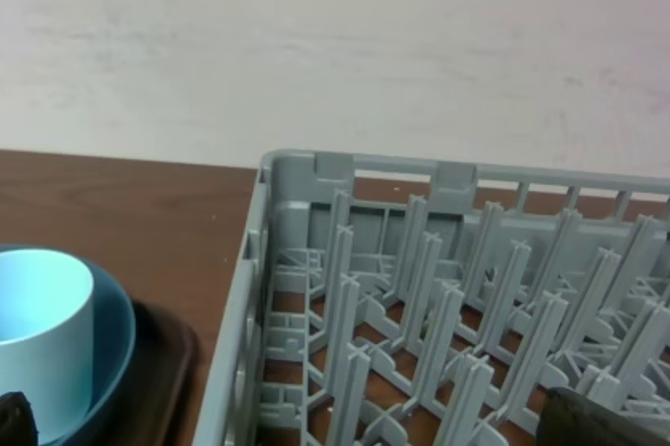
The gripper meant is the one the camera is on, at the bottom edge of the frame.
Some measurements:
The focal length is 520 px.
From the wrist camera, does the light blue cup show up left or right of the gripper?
left
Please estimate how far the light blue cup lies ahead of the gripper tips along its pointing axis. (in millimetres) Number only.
166
